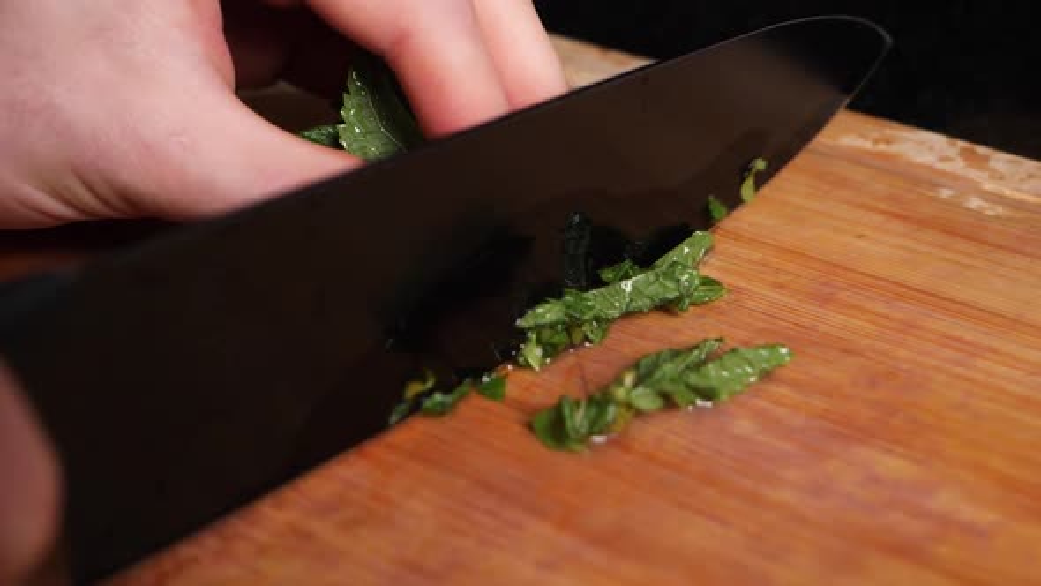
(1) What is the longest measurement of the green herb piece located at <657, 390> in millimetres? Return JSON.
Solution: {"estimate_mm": 45}
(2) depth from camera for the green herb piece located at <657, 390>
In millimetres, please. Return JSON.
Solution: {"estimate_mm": 287}
